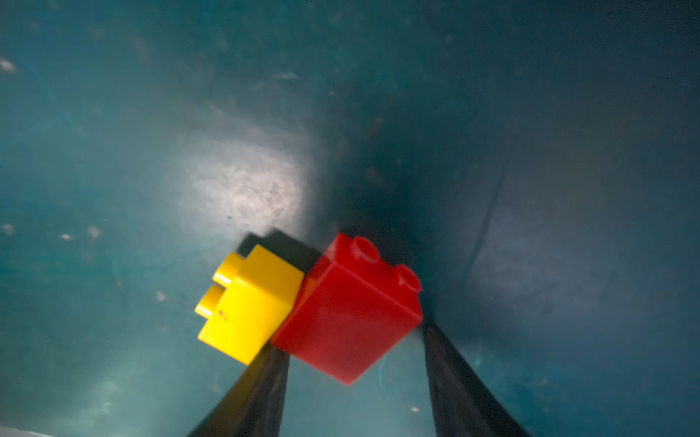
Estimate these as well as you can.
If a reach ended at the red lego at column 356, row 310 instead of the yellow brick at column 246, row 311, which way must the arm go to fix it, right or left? left
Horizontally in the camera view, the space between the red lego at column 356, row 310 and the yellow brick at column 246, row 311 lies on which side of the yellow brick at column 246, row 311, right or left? right
